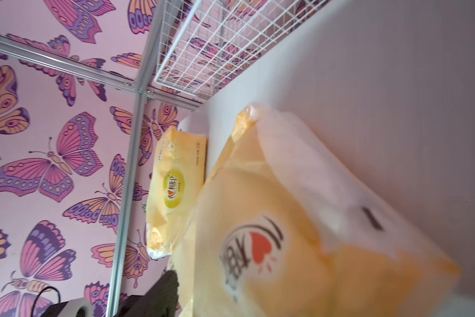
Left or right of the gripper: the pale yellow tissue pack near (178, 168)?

left

